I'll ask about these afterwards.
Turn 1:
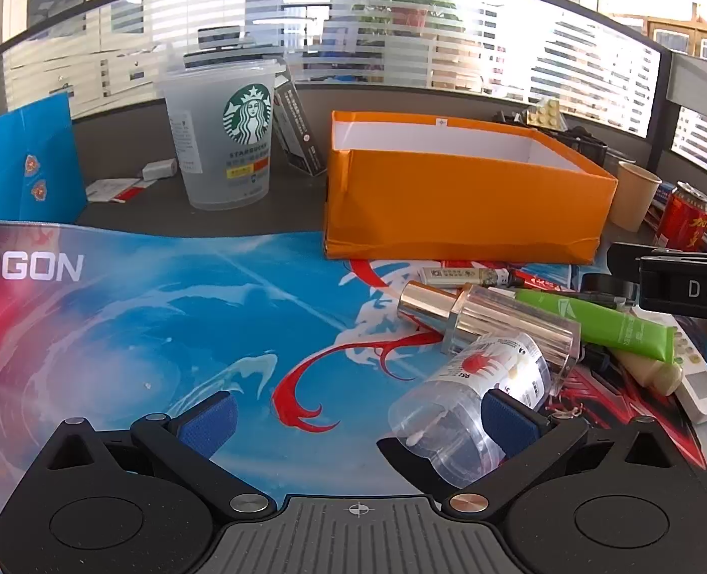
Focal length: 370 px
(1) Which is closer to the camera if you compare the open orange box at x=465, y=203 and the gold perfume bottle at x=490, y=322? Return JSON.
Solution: {"value": "gold perfume bottle"}
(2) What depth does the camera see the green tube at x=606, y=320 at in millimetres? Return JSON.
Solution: {"value_mm": 227}
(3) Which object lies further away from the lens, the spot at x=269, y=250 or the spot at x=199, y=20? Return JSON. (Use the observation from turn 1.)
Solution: {"value": "spot at x=199, y=20"}
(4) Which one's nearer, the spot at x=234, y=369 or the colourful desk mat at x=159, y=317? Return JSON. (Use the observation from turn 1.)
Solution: {"value": "spot at x=234, y=369"}
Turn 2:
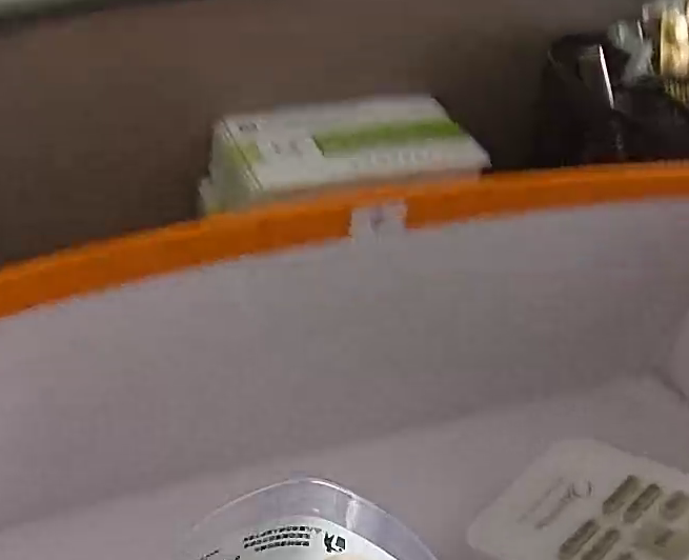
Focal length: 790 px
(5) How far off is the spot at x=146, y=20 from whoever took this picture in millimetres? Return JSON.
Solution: {"value_mm": 272}
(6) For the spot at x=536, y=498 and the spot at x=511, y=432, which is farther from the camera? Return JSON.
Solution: {"value": "spot at x=511, y=432"}
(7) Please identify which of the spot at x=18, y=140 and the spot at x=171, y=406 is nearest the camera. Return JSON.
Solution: {"value": "spot at x=171, y=406"}
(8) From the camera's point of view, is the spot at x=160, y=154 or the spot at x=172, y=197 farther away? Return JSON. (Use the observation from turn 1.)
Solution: {"value": "spot at x=160, y=154"}
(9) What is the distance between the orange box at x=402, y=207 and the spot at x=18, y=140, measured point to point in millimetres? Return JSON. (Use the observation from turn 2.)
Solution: {"value_mm": 160}
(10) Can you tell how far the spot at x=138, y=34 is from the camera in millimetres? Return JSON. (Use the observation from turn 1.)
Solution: {"value_mm": 434}
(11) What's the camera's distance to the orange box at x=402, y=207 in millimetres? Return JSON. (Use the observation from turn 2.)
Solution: {"value_mm": 204}
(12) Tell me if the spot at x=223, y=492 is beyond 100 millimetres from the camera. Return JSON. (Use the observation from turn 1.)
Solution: {"value": false}
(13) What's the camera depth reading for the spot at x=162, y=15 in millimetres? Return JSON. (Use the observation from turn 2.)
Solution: {"value_mm": 274}
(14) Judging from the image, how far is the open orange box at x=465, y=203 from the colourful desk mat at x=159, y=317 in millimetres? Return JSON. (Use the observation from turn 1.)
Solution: {"value_mm": 271}
